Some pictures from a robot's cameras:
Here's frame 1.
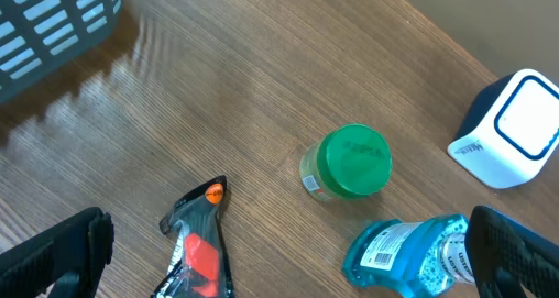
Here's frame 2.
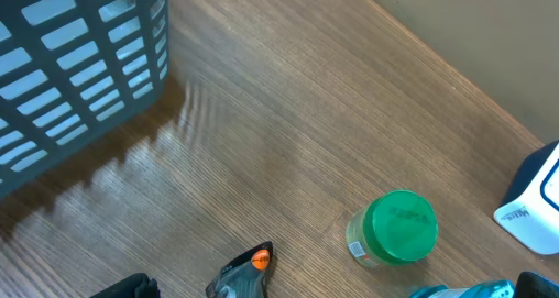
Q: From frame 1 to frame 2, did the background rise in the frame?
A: no
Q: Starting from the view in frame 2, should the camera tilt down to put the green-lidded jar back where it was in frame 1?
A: yes
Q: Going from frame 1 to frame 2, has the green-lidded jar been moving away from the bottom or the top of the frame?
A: the top
